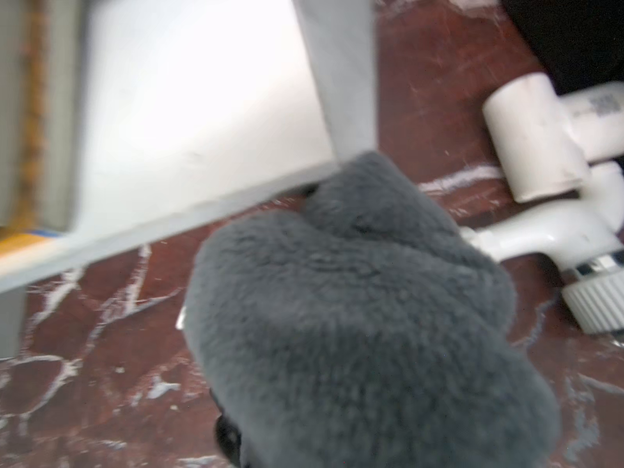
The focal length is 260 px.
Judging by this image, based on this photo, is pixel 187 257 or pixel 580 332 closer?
pixel 580 332

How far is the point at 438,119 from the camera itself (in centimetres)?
19.8

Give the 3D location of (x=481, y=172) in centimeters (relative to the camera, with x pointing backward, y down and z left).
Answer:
(-18.0, -4.0, -11.7)

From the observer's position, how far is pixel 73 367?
220mm

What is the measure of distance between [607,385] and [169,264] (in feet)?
0.957

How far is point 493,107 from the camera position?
16.1 cm

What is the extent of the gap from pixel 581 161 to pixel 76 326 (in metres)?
0.380

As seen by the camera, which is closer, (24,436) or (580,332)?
(580,332)

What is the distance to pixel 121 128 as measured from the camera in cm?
9.6

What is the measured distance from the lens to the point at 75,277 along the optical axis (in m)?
0.246

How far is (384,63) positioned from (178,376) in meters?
0.286

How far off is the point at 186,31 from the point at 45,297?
28.4cm

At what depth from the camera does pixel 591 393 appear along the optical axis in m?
0.137

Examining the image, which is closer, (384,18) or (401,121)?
(401,121)

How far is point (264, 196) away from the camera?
81 mm

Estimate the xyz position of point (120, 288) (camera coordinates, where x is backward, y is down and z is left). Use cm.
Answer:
(-23.0, 4.4, 16.7)

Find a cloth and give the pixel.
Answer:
(349,304)

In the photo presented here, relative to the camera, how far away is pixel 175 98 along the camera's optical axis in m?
0.093
